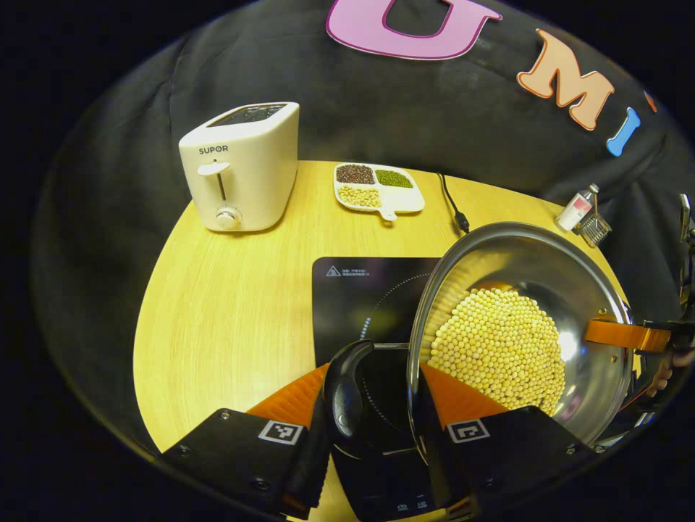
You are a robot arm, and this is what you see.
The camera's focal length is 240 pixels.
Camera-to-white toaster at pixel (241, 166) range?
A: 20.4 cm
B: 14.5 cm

A: 20.4 cm

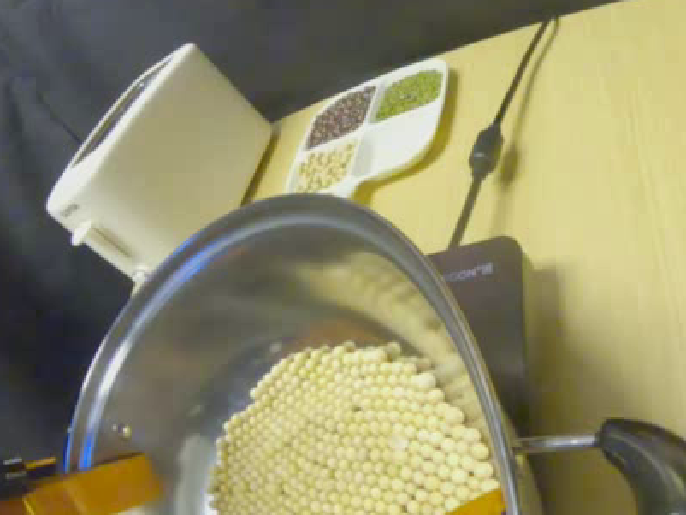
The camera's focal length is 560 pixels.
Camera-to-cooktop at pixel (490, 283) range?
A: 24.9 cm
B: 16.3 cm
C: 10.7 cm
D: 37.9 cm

A: 24.9 cm

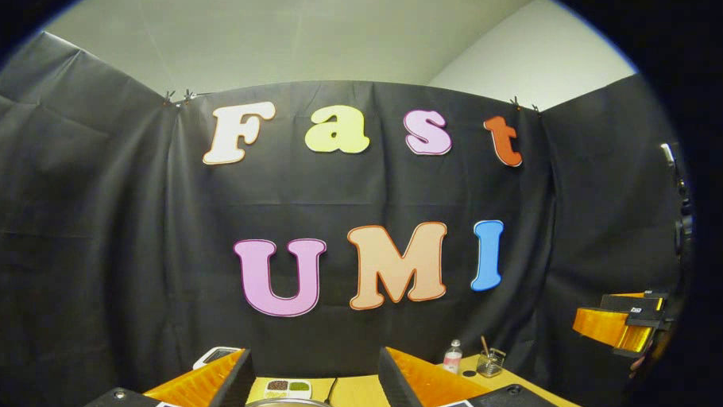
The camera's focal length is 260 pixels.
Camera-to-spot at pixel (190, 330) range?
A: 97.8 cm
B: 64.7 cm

B: 64.7 cm

